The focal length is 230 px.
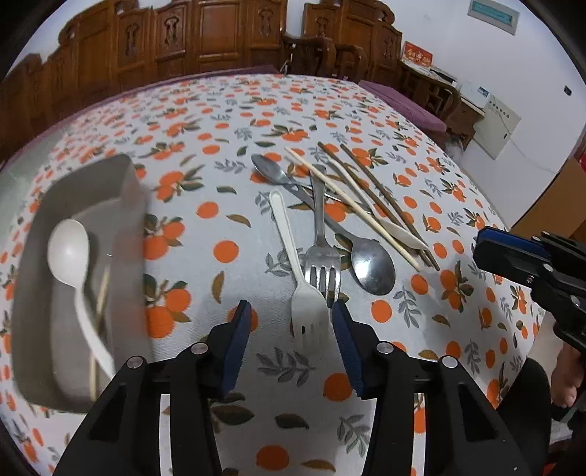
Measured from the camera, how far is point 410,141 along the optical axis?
361mm

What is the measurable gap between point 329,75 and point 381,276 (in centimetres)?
73.0

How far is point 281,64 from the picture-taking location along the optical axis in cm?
87.6

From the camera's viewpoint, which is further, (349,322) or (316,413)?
(316,413)

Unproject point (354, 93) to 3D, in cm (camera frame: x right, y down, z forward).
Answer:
(16.4, -41.4, 47.9)

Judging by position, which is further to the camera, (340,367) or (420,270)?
(420,270)

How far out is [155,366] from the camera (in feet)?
0.22

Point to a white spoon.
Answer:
[69,252]

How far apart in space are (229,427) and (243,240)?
144 mm

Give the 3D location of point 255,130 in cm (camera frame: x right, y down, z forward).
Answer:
(-5.2, -16.7, 28.4)

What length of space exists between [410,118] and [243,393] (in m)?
1.09

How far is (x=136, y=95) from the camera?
0.37 metres

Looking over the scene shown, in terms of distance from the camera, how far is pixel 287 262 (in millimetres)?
178

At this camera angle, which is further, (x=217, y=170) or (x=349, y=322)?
(x=217, y=170)

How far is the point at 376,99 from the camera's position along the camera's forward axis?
0.49m

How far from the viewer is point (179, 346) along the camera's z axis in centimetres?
12.9

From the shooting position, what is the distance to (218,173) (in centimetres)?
22.4

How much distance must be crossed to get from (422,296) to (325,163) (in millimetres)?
186
